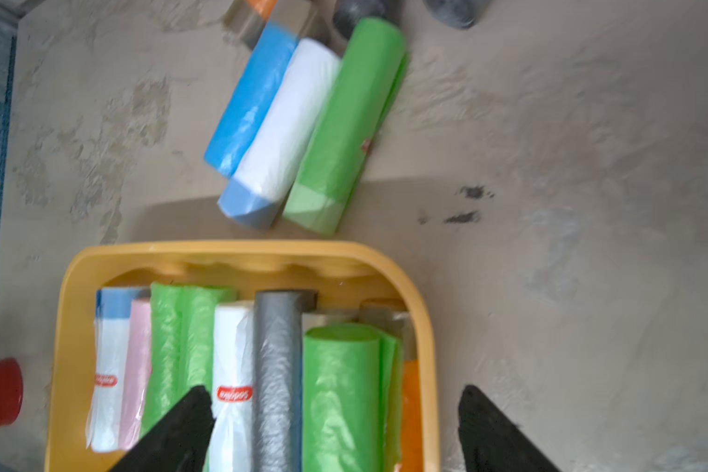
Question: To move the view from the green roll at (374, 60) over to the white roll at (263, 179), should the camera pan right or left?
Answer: Left

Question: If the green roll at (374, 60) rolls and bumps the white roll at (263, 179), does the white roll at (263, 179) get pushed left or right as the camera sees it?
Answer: Left

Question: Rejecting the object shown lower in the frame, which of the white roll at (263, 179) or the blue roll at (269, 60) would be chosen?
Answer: The blue roll

